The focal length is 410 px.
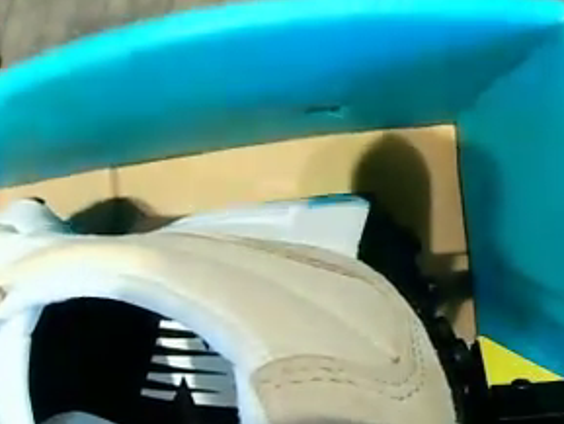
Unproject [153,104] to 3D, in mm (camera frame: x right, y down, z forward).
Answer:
(-51, -38, 148)

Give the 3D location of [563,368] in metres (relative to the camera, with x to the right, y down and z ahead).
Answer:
(0.093, 0.058, 0.112)

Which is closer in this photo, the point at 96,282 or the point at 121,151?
the point at 96,282

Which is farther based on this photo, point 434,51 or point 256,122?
point 256,122

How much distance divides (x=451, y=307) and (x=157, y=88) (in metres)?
0.188

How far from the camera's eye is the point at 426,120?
20.4 centimetres

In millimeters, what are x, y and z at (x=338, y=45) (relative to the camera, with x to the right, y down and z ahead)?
(14, -46, 108)

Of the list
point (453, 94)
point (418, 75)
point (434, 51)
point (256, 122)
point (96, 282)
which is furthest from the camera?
point (256, 122)

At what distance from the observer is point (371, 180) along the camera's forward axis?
22.2 cm

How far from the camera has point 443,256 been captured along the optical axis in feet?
0.709

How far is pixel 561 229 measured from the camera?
0.346 ft

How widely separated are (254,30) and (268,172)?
0.136 meters

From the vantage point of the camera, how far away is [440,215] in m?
0.216

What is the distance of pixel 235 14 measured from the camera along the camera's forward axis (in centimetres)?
9.7

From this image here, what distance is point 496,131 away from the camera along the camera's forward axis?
14.8cm

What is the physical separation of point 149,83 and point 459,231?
0.581 ft

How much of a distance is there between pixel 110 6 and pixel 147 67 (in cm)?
131.1

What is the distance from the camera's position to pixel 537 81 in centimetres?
10.6

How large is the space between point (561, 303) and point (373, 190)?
127 millimetres

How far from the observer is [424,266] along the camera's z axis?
0.218 metres

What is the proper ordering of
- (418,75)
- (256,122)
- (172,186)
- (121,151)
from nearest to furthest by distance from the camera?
(418,75), (256,122), (121,151), (172,186)

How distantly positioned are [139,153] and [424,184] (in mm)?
162

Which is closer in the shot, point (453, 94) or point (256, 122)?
point (453, 94)
